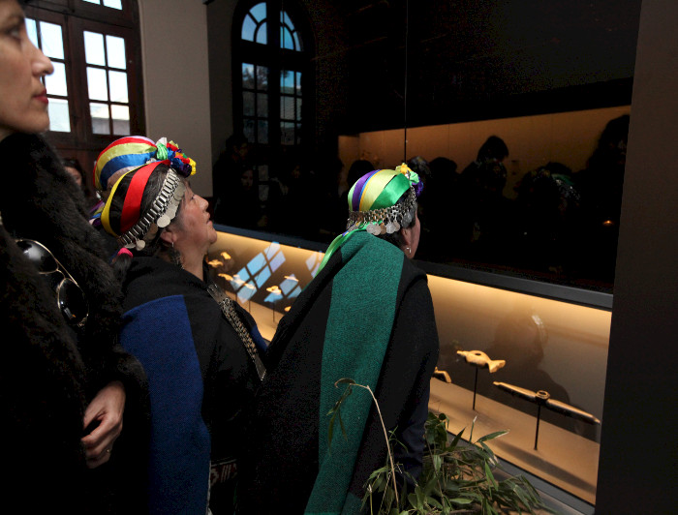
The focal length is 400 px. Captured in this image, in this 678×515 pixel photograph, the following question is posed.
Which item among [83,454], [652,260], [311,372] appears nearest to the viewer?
[83,454]

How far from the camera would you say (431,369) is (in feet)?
3.12

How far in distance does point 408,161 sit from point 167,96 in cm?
288

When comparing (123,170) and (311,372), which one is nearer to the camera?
(311,372)

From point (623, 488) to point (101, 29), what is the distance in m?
4.66

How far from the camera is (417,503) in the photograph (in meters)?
0.78

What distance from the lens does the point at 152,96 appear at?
3.93 meters

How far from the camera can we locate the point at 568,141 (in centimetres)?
182

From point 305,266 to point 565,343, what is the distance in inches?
86.9

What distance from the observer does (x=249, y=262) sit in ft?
14.1

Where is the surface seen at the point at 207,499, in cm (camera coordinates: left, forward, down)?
(36, 110, 67)

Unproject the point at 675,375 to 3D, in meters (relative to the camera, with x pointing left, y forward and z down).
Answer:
(-0.63, 0.75, 0.22)

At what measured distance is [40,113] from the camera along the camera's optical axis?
657 millimetres

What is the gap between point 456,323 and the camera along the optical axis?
2.31 meters

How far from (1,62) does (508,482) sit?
1.21 meters

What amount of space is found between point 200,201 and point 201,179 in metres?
3.37

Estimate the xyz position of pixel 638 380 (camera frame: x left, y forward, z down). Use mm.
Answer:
(-595, 793, 245)

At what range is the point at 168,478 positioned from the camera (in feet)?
3.40

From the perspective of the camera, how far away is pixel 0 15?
1.91 ft

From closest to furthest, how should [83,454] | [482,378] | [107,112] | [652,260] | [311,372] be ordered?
[83,454], [652,260], [311,372], [482,378], [107,112]

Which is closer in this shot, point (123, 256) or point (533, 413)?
point (123, 256)

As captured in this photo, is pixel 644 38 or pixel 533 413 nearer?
pixel 644 38

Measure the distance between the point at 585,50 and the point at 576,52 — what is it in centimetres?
4
